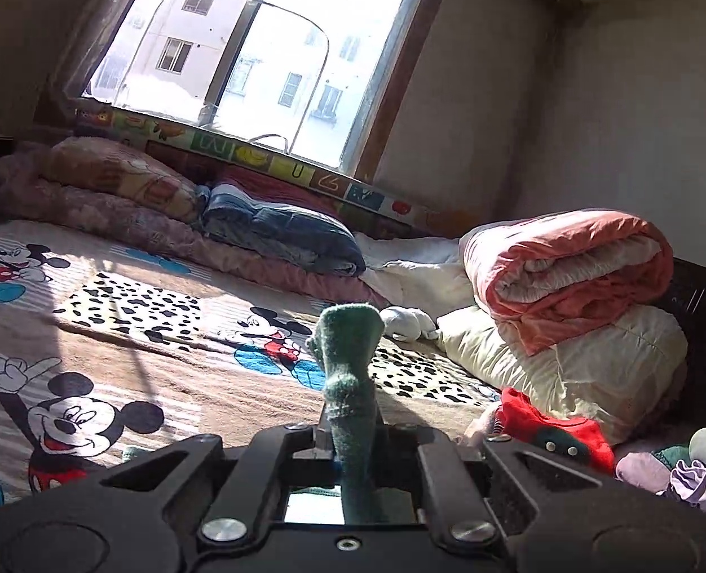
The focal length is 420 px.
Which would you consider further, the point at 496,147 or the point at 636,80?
the point at 496,147

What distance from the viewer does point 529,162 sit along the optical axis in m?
1.886

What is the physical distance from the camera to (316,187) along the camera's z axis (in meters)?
1.715

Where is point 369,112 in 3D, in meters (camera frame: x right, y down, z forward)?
(0.075, -0.786, 1.783)

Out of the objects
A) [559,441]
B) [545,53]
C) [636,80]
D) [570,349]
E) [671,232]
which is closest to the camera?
[559,441]

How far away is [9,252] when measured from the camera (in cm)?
71.1

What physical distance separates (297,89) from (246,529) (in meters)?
1.887

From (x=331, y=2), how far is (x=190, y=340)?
5.598 feet

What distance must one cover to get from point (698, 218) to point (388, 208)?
1.283m

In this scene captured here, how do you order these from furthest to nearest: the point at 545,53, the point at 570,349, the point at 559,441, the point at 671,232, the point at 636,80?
the point at 545,53
the point at 636,80
the point at 671,232
the point at 570,349
the point at 559,441

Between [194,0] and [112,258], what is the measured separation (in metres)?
1.284

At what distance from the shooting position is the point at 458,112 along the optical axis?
1849 mm

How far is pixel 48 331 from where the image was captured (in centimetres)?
51.4

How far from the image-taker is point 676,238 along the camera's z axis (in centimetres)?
110.6

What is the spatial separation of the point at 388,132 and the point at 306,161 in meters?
0.388

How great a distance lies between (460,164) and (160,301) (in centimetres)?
156.1

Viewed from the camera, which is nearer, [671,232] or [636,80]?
[671,232]

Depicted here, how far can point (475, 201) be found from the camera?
198.6 centimetres

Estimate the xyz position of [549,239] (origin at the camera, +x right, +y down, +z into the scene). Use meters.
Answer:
(0.494, -0.124, 0.976)

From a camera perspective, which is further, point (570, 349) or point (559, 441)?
point (570, 349)

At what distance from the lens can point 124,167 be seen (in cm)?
117.8

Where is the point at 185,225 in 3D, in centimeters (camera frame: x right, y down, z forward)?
(-50.7, -19.0, 120.3)

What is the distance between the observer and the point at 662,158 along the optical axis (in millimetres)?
1205
